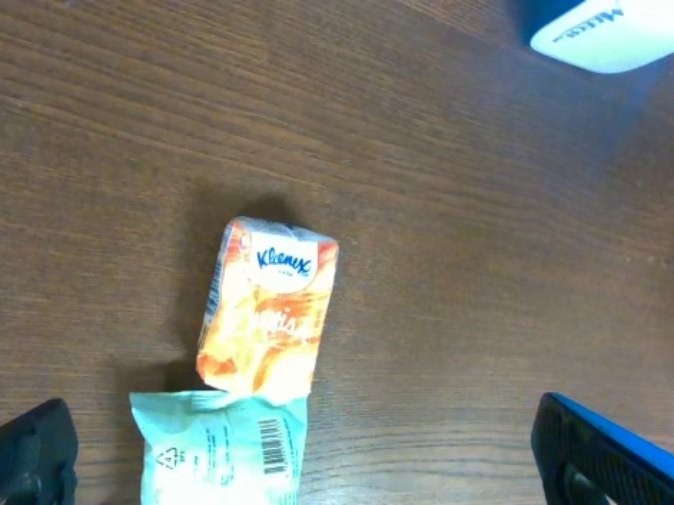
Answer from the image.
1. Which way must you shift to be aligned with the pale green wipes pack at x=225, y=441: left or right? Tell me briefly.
The pale green wipes pack at x=225, y=441? left.
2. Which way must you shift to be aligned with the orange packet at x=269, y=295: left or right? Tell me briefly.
The orange packet at x=269, y=295? left.
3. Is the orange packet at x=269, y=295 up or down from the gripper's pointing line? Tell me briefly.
Move down.
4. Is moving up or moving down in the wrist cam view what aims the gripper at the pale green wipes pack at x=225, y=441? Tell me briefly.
Down.
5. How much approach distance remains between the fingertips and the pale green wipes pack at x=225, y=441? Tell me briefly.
Around 7.6 centimeters forward.
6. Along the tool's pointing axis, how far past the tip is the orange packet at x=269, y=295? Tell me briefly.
That'd be 10.9 centimeters.
